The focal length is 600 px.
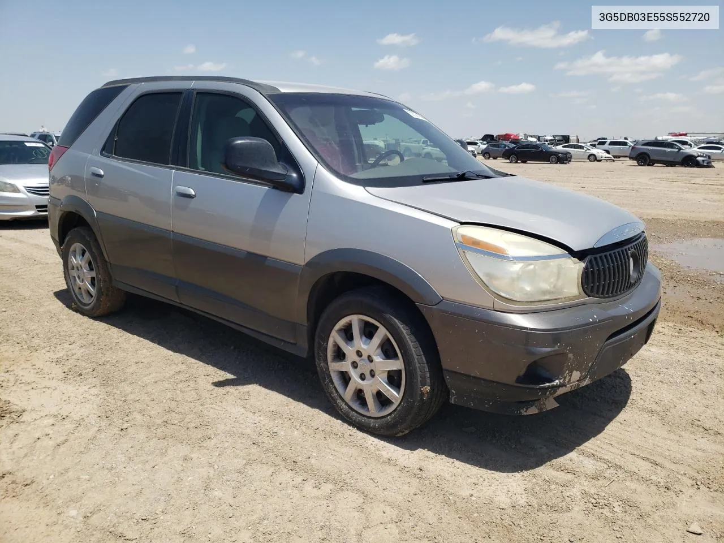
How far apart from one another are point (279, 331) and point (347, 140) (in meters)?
1.28

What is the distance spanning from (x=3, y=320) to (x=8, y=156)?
7.57 metres

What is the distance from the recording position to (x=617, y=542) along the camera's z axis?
250cm

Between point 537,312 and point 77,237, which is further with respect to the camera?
point 77,237

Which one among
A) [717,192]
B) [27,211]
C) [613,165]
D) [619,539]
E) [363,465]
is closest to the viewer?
[619,539]

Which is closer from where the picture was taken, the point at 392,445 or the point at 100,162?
the point at 392,445

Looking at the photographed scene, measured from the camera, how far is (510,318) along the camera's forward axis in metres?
2.76

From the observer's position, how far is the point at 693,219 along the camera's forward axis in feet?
37.7

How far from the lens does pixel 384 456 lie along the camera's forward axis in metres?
3.17

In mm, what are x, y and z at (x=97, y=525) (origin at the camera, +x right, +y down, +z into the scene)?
(-1151, 1102, 2586)

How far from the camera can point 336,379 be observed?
11.4 ft

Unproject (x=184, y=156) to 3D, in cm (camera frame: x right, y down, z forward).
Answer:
(-125, -80, 418)

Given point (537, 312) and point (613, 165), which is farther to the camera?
point (613, 165)

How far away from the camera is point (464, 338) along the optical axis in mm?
2889

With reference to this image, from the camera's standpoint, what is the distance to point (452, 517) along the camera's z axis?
105 inches

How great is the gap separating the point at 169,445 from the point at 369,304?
4.38 feet

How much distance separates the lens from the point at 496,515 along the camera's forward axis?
269 cm

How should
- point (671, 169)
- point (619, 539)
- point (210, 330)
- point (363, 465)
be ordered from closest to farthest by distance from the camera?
point (619, 539) < point (363, 465) < point (210, 330) < point (671, 169)

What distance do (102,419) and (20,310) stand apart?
2758 mm

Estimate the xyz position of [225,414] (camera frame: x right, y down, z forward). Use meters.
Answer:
(-0.82, 0.86, 3.59)

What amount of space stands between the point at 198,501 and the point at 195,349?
2.03m

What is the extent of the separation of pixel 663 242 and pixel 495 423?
6764mm

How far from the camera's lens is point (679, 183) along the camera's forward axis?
69.3 feet
